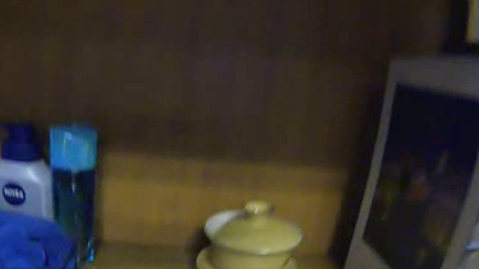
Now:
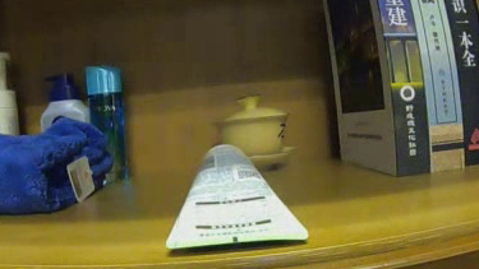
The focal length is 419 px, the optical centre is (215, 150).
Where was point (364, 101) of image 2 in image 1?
[399, 268]
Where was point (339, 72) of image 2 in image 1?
[376, 195]
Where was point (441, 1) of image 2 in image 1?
out of view
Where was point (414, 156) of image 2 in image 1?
out of view
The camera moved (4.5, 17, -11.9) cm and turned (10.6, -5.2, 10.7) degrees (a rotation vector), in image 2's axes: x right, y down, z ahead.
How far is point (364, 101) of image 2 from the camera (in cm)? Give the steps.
Same point in image 1: (399, 268)
Lens distortion: too large to triangulate
Depth ≈ 36.5 cm
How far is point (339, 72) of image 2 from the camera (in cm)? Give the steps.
Same point in image 1: (376, 195)
Lens distortion: too large to triangulate
Depth ≈ 43.4 cm
